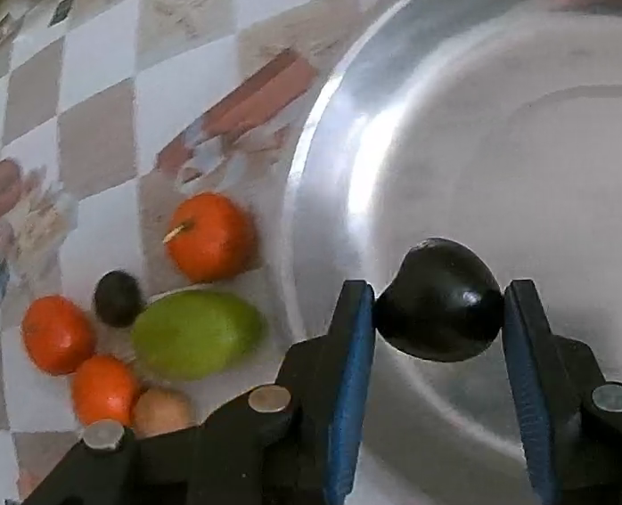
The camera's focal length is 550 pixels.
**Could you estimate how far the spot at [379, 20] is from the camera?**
199 mm

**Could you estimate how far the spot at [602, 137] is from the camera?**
187 mm

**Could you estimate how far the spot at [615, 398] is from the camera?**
71 mm

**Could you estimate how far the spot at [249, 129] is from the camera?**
254 mm

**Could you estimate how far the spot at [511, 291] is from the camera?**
111 mm

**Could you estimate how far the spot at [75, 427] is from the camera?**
272 mm

